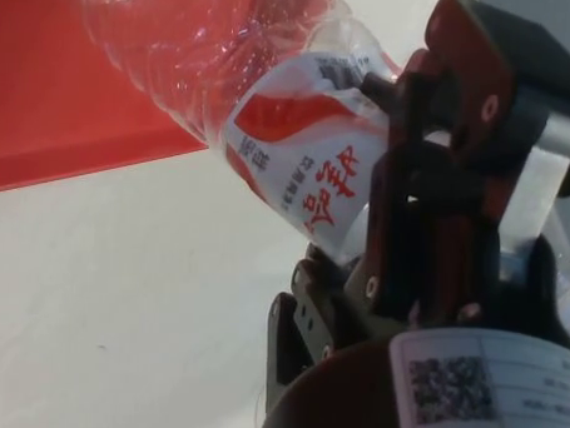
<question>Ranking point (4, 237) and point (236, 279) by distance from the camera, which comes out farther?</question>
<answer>point (236, 279)</answer>
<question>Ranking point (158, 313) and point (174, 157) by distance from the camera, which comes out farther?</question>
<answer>point (158, 313)</answer>
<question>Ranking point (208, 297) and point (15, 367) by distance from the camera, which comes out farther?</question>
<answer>point (208, 297)</answer>
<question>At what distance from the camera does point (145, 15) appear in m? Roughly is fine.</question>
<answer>0.26</answer>
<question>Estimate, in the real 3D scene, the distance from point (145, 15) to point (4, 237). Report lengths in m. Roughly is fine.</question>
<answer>0.18</answer>
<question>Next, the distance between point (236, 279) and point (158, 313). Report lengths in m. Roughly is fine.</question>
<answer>0.08</answer>
